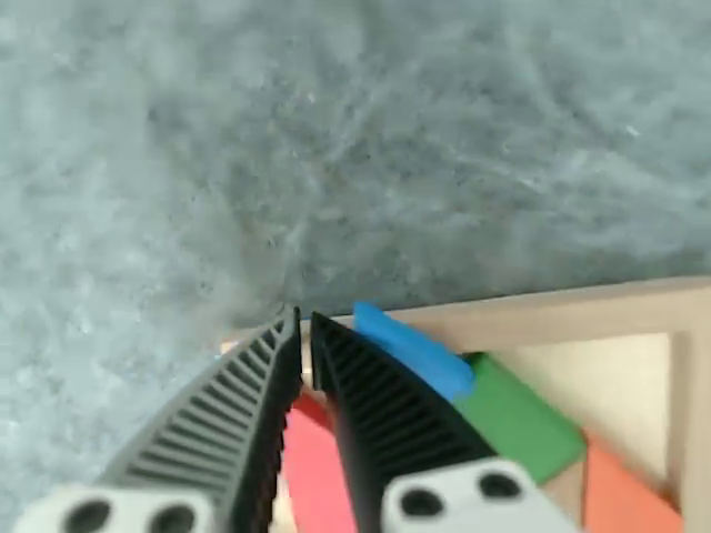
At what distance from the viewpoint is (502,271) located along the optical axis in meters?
0.128

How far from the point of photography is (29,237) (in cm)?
13.1

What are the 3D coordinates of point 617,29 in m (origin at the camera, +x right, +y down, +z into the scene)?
(0.059, -0.053, 0.112)

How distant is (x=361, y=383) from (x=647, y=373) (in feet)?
0.258

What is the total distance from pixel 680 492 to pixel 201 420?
12.6 centimetres

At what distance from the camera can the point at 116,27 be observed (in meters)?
0.117

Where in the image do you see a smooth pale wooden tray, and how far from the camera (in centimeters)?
(556, 315), 12.0 centimeters

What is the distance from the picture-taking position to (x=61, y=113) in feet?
0.403

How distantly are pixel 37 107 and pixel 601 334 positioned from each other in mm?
148

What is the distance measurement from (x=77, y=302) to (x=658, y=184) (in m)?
0.151

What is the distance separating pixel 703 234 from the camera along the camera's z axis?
0.406ft

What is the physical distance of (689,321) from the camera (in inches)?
4.73

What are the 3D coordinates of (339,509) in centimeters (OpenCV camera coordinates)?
(-0.4, 6.6, 13.6)

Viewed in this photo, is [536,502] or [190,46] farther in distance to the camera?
[190,46]

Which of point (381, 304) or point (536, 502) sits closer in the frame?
point (536, 502)

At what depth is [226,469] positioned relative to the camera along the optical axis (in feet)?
0.260

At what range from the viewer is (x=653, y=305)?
11.9 centimetres
